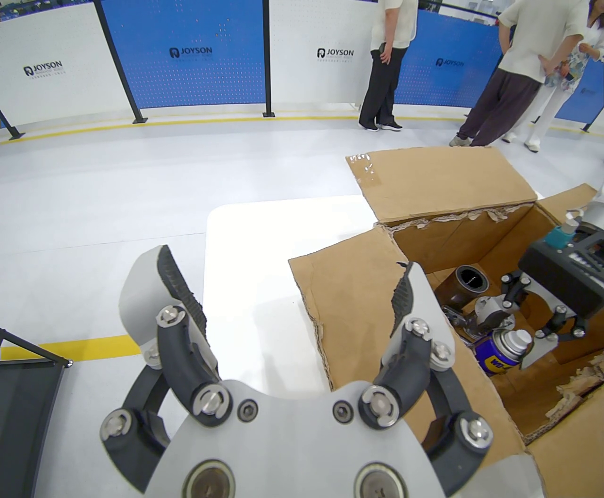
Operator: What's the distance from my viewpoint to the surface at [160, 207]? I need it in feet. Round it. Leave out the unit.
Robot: 5
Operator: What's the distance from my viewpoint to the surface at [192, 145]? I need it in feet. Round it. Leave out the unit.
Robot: 7
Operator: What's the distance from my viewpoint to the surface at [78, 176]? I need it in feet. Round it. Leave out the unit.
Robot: 6
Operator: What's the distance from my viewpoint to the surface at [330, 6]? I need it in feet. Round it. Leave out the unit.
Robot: 7
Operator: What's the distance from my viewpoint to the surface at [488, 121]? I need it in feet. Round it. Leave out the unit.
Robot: 6
